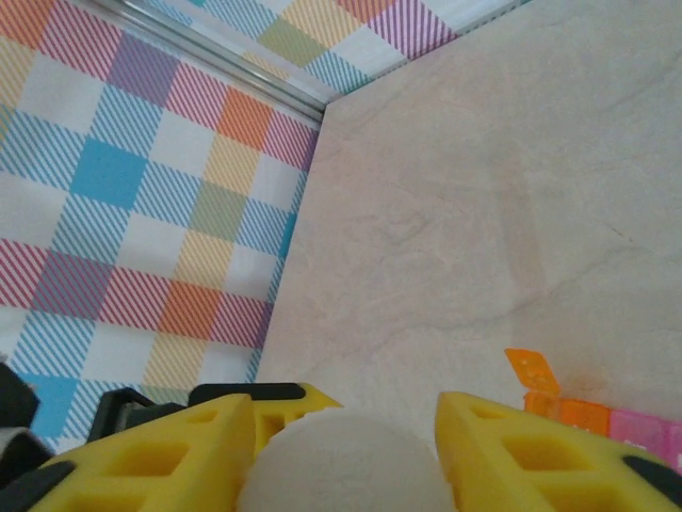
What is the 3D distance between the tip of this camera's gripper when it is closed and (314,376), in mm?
489

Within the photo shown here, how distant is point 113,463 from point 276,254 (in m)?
0.741

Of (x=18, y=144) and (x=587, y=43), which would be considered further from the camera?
(x=18, y=144)

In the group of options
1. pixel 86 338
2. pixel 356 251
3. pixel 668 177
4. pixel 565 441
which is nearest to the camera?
pixel 565 441

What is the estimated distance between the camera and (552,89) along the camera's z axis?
38.2cm

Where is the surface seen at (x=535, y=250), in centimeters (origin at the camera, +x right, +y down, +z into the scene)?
(16.9, -0.6, 35.2)

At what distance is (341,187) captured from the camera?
64.8 centimetres

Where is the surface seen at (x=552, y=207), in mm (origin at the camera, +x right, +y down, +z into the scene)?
(182, -42, 350)

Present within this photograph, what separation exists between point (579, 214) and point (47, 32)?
717mm

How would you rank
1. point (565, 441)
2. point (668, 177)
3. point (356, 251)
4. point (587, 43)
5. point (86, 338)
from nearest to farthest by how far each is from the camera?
1. point (565, 441)
2. point (668, 177)
3. point (587, 43)
4. point (356, 251)
5. point (86, 338)

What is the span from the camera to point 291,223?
32.18 inches

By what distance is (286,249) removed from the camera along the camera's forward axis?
2.666 feet

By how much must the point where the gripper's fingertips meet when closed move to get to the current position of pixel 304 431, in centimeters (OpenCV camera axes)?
(-0.8, -0.1, -1.0)

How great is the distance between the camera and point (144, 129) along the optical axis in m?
0.665

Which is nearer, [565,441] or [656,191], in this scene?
[565,441]

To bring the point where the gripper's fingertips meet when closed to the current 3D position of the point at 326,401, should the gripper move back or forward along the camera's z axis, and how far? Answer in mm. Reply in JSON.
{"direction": "forward", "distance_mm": 51}

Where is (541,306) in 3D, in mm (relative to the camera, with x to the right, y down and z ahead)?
(165, 39, 334)

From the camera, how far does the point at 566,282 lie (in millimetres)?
323

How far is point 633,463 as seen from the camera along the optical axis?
0.061 metres

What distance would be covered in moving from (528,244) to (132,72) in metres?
0.632

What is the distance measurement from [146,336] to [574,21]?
2.279ft

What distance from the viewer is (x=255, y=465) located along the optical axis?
0.081 m

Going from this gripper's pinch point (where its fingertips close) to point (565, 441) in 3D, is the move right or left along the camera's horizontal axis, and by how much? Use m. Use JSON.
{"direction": "right", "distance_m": 0.037}

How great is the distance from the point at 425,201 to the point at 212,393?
38.4cm

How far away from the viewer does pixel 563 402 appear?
0.281 meters

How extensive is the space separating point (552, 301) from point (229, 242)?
1.826ft

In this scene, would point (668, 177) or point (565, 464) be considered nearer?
point (565, 464)
